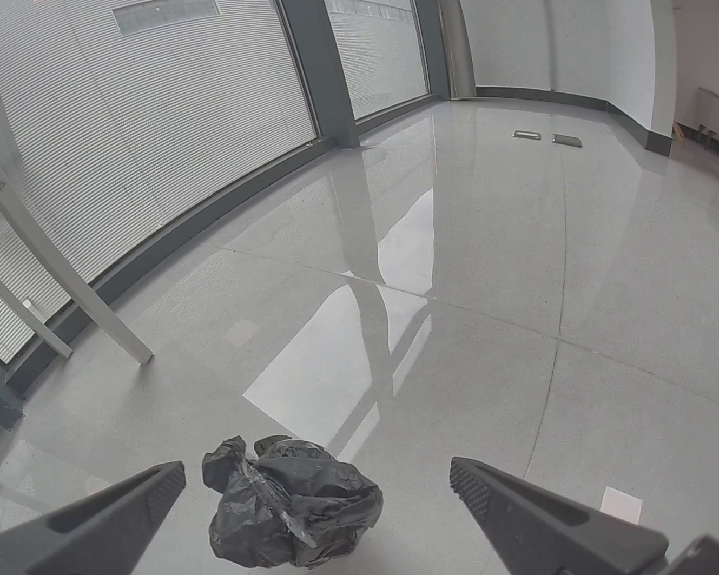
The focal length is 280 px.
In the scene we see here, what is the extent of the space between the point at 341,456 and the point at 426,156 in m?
0.958

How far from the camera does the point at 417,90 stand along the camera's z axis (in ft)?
6.241

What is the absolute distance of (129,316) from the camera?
522 millimetres

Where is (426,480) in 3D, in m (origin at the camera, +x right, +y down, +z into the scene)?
(0.069, 0.176, 0.223)

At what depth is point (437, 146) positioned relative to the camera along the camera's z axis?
1017 millimetres

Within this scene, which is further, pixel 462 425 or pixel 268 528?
pixel 462 425

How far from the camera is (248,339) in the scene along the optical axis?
15.86 inches

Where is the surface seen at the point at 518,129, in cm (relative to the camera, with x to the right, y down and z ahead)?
(73.0, -72.3, 113.4)

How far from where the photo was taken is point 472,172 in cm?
76.4

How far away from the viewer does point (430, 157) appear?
0.918 meters

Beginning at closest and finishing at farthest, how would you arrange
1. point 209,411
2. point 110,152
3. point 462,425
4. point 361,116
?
1. point 462,425
2. point 209,411
3. point 110,152
4. point 361,116

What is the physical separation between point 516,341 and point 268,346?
0.335m

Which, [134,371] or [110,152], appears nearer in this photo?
[134,371]

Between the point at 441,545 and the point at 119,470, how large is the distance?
409mm

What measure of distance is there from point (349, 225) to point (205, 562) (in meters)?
0.625

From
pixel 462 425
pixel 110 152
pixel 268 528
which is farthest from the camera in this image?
pixel 110 152

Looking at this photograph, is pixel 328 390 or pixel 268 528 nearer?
pixel 268 528

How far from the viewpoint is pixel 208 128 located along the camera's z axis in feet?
2.593

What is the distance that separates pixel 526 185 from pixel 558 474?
67.2 cm

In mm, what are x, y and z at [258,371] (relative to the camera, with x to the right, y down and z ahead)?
(-136, 113, 352)

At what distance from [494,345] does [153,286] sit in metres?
0.748

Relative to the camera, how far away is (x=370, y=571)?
16.4 cm

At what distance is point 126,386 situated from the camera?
360 mm
